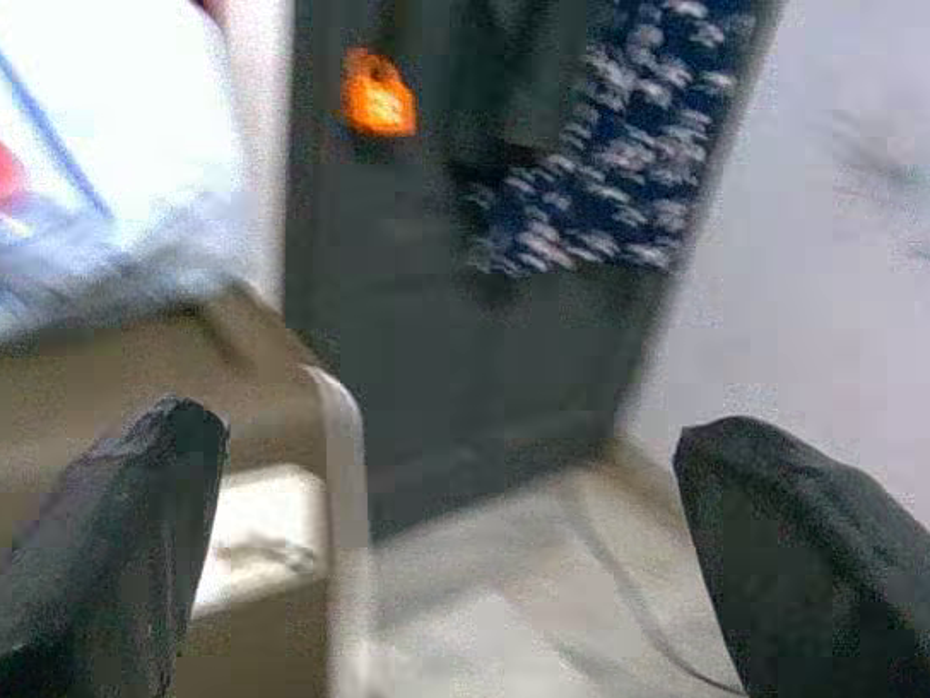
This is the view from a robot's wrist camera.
Set the gripper width for the orange padlock: how wide is it (cm)? A rough figure will do. Digits only.
8

What is the depth value of the orange padlock (cm)? A rough figure will do. Digits only.
76

